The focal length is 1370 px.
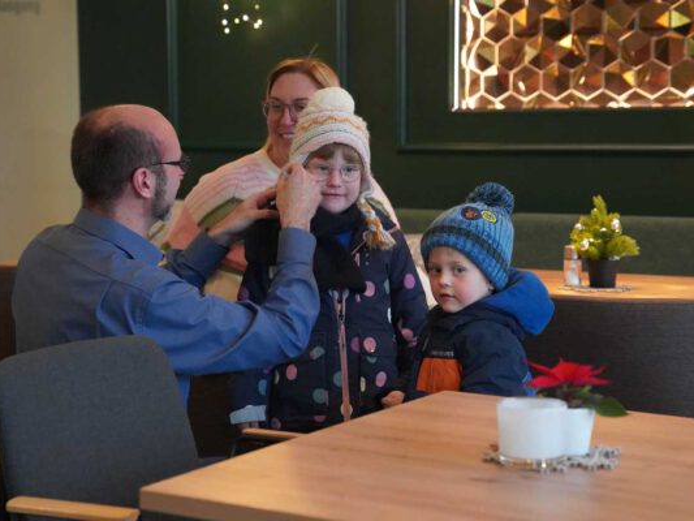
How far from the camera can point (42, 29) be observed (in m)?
7.41

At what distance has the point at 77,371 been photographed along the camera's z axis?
2362mm

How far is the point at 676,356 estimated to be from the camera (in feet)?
10.7

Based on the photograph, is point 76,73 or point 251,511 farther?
point 76,73

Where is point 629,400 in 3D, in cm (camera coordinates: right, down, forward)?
(68, 34, 331)

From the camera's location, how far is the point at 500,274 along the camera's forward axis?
9.58 feet

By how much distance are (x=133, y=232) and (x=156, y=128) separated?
8.8 inches

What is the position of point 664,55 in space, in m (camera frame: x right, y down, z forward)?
(1.36, -0.88, 5.87)

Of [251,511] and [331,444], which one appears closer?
[251,511]

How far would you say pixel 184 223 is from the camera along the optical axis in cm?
376

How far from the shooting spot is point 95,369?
2393 mm

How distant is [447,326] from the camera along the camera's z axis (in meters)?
2.87

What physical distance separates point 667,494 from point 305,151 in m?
1.56

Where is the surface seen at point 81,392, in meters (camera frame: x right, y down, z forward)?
(-0.46, 0.23, 2.37)

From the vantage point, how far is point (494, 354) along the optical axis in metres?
2.79

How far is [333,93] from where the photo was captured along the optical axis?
10.7 feet

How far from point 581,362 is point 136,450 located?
130 cm

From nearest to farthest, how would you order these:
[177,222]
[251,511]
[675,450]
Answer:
1. [251,511]
2. [675,450]
3. [177,222]

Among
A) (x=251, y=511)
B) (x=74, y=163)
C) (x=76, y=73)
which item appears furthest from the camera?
(x=76, y=73)

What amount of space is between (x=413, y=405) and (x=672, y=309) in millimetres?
997

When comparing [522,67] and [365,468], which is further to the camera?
[522,67]

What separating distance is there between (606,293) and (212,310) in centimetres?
186

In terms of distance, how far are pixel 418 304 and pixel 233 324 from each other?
675 mm
